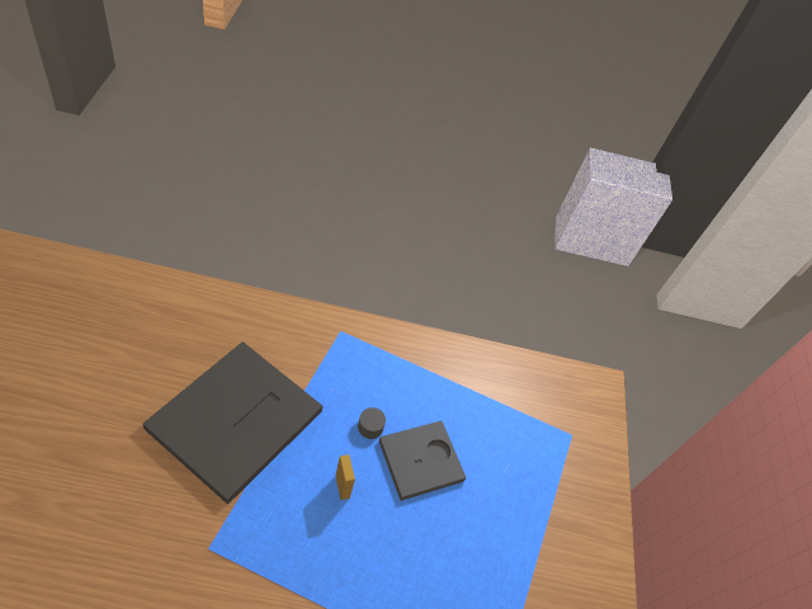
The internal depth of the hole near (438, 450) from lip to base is 0.9 centimeters.
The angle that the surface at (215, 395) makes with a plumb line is 90°.
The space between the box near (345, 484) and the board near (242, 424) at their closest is 7.8 centimeters.
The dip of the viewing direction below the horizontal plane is 52°.
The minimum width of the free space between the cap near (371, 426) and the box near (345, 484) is 6.2 centimeters.
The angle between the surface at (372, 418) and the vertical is 90°.
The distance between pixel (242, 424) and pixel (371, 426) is 17.4 centimeters.
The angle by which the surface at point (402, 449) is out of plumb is 90°.
